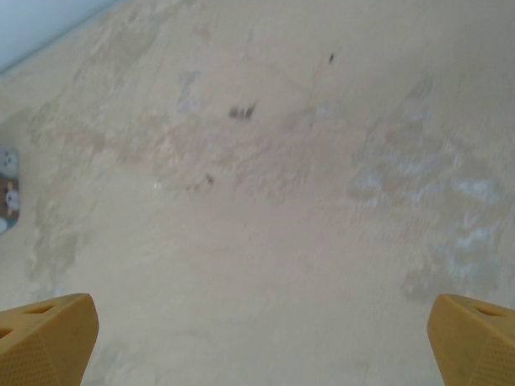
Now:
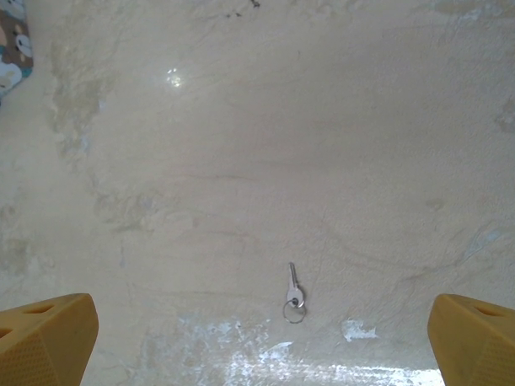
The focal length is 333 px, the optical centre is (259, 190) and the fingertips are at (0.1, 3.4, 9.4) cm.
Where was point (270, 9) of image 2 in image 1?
[221, 185]
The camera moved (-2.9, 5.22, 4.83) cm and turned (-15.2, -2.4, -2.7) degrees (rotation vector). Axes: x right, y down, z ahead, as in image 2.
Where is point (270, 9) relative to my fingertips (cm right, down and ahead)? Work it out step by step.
Same point in image 1: (221, 185)
Lens distortion: small
Without the rotation = (221, 185) rotated by (15.2, 2.4, 2.7) degrees = (236, 93)
Shift in y = 93 - 9 = 84 px
Pixels from centre = 93 - 190 = -97 px
Depth = (focal length · move down - pixels from centre · move ahead) / shift = (333 · 5.22 - (-97) · 4.83) / 84 = (1738.26 - (-468.51)) / 84 = 2206.77 / 84 = 26.3 cm
Right of the camera = (x - centre x) · depth / focal length = (270 - 259) · 26.3 / 333 = 0.9 cm
Down from the camera = (y - centre y) · depth / focal length = (9 - 190) · 26.3 / 333 = -14.3 cm
Offset = (right, down, depth) - fingertips = (0.9, -14.3, 26.3) - (0.1, 3.4, 9.4) = (0.8, -17.7, 16.9) cm
Between the fingers? no
